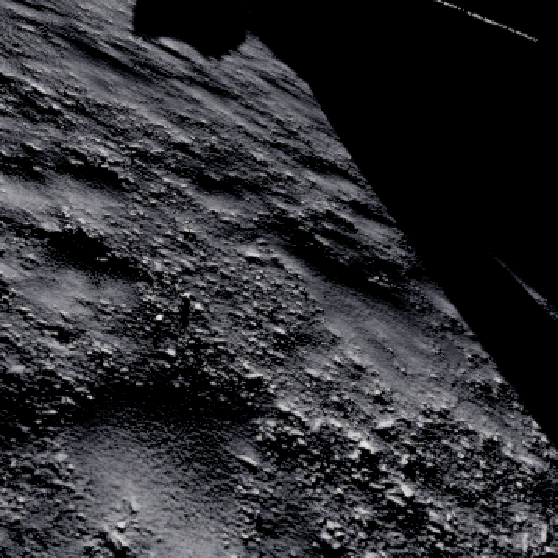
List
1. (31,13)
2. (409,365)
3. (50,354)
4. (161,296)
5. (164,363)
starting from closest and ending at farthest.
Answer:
(50,354) < (164,363) < (161,296) < (409,365) < (31,13)

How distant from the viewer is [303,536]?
242cm

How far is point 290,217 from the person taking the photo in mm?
5131

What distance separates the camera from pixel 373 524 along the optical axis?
271 centimetres

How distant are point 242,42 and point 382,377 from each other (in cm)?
953

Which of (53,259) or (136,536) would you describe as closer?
(136,536)

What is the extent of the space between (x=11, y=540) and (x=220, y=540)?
86 cm

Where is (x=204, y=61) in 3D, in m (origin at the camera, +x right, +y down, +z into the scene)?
(-1.28, -3.69, 8.21)

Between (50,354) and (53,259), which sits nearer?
(50,354)

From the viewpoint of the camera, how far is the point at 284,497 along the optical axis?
8.26ft

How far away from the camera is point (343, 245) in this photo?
208 inches

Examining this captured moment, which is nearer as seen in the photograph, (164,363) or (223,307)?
(164,363)

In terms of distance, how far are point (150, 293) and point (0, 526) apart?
1626mm

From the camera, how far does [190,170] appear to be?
477 cm

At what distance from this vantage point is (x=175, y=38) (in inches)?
335

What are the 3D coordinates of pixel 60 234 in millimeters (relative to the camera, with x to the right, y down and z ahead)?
(-1432, -292, 3045)

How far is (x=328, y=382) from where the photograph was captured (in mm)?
3406

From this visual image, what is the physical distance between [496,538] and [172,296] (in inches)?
91.9

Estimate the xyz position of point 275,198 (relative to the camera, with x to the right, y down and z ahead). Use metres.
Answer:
(-0.08, -0.86, 5.29)

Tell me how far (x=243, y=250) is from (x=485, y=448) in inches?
87.6

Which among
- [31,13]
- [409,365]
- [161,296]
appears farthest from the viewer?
[31,13]

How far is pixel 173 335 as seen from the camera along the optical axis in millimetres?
2930

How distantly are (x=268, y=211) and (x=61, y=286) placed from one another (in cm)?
262
